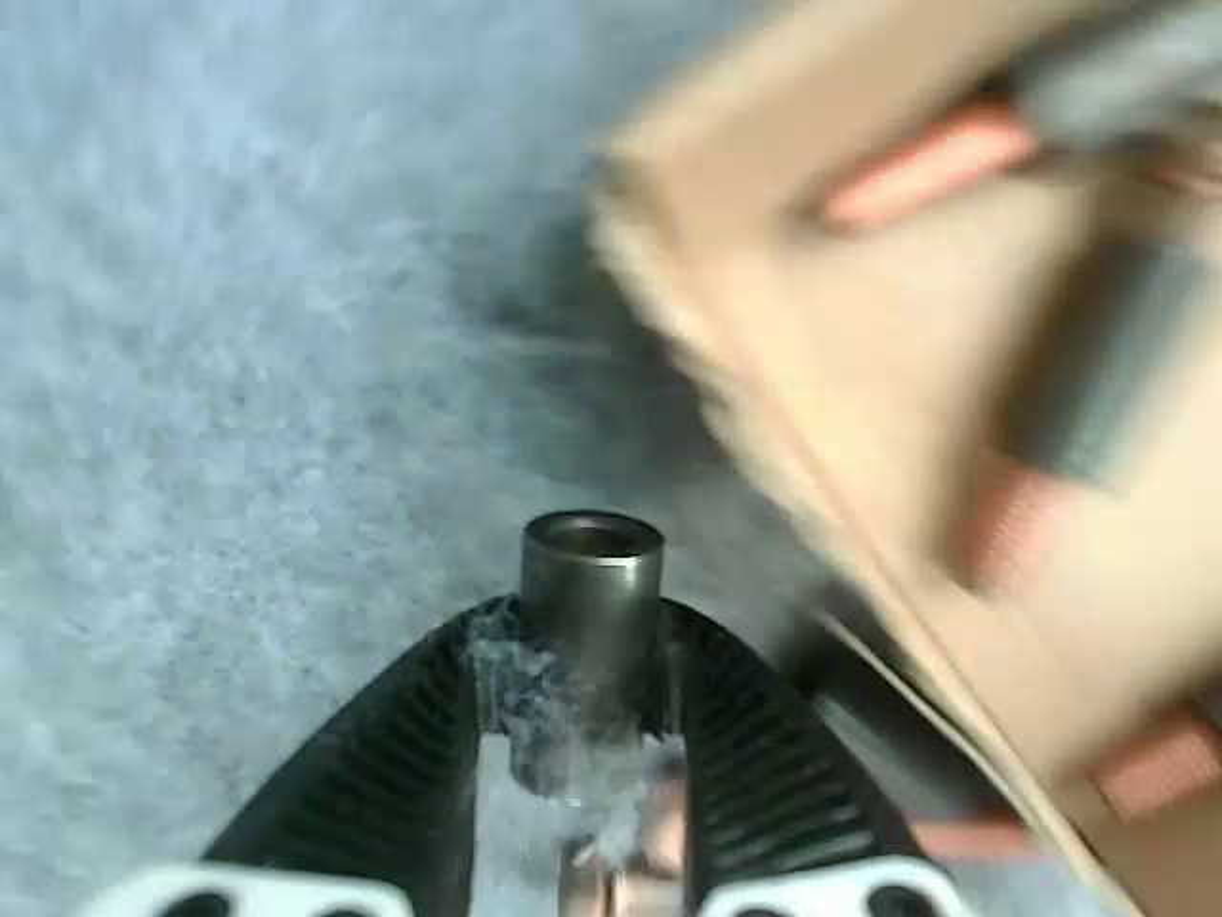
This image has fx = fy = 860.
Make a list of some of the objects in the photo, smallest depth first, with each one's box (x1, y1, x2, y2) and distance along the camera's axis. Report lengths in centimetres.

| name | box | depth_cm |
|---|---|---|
| gray and copper cylinder | [510, 510, 664, 800] | 10.0 |
| cardboard box | [594, 0, 1222, 917] | 13.5 |

